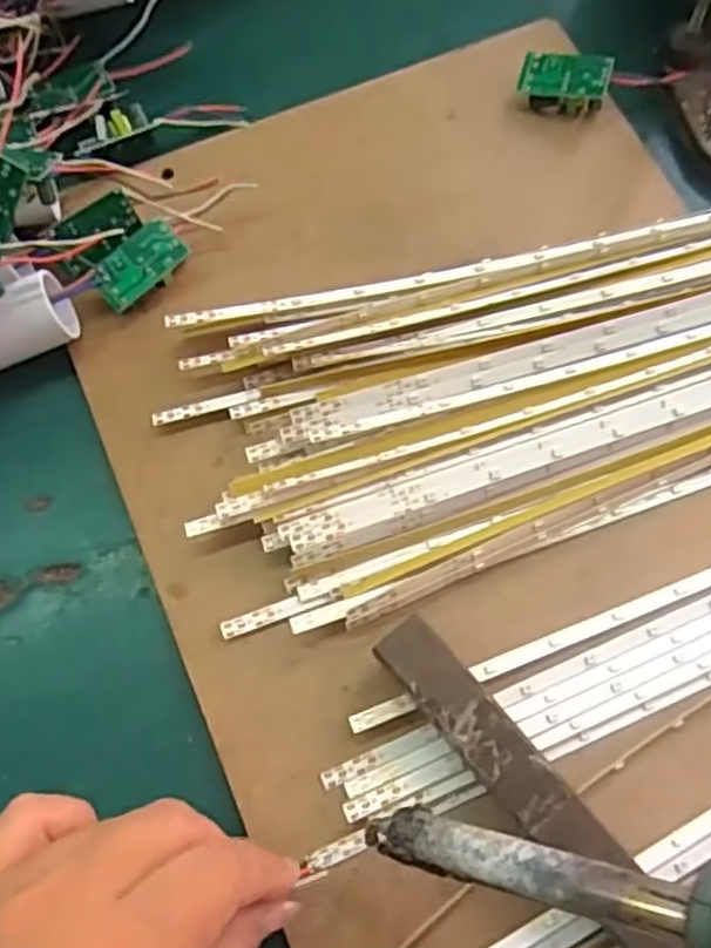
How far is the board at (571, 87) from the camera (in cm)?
35.7
